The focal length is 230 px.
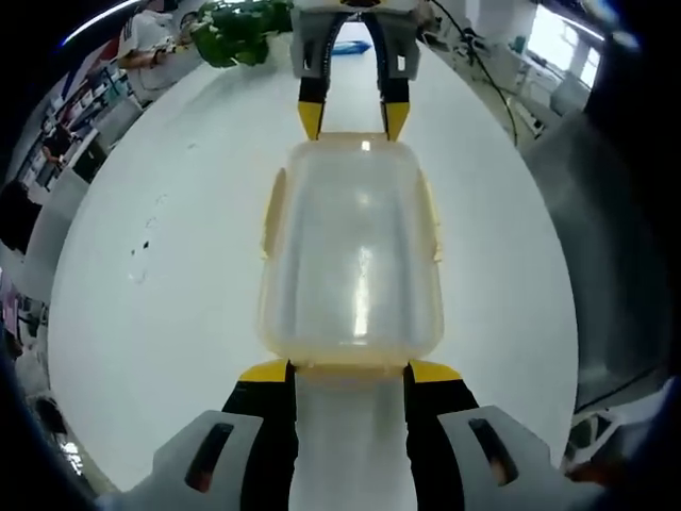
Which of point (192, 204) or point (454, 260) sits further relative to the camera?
point (192, 204)

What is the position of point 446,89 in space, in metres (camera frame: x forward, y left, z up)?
(0.379, -0.229, 0.382)

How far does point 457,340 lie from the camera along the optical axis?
0.18 meters

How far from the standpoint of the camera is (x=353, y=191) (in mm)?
210

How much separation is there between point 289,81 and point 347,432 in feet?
2.04

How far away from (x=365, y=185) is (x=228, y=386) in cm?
23.4

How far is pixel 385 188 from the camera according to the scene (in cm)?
21.1

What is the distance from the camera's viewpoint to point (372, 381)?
159 millimetres

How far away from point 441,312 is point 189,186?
361mm

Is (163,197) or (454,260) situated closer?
(454,260)

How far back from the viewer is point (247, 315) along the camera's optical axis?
19.1 centimetres

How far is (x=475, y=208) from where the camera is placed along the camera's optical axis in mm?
237

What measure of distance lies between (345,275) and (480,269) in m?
0.14

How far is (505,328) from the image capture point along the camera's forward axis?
17.9cm

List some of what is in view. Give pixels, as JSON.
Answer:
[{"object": "white table", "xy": [128, 319]}, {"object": "clear plastic food container", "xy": [351, 256]}]

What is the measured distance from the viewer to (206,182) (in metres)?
0.27

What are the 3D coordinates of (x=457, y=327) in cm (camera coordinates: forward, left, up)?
(18.3, -10.1, -6.6)

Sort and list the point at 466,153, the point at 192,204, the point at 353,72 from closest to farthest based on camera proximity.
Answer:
1. the point at 192,204
2. the point at 466,153
3. the point at 353,72
